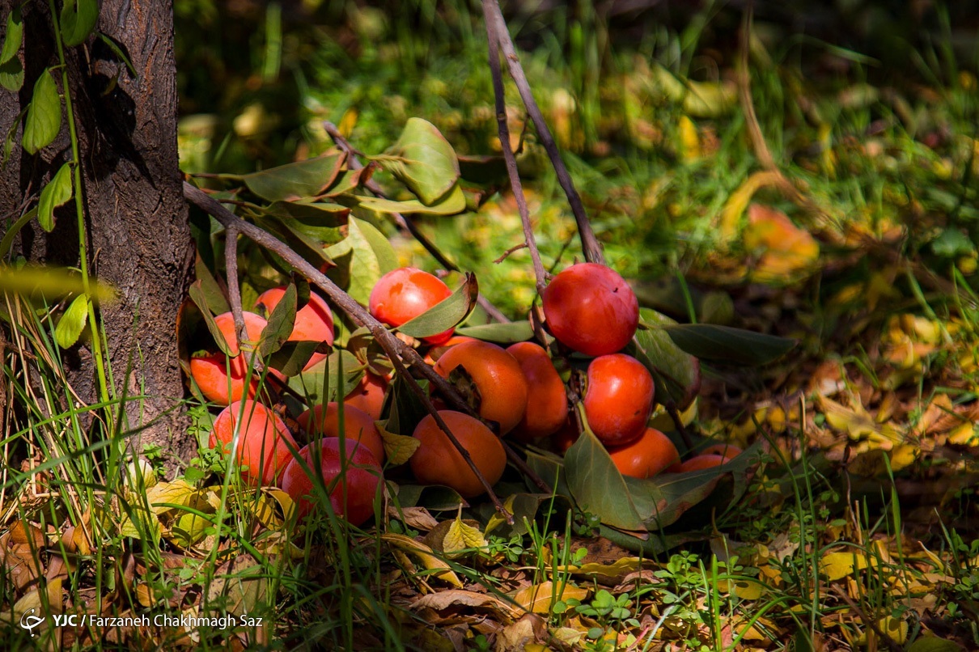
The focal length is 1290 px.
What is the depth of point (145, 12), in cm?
87.6
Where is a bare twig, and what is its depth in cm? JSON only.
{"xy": [358, 316], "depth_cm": 89.0}
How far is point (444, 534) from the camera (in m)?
0.86
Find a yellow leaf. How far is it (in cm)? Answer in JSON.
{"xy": [424, 557], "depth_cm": 84.6}
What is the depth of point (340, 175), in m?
1.06
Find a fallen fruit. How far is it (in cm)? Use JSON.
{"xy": [540, 392], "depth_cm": 93.5}
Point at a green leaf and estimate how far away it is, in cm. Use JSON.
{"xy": [728, 344], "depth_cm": 95.9}
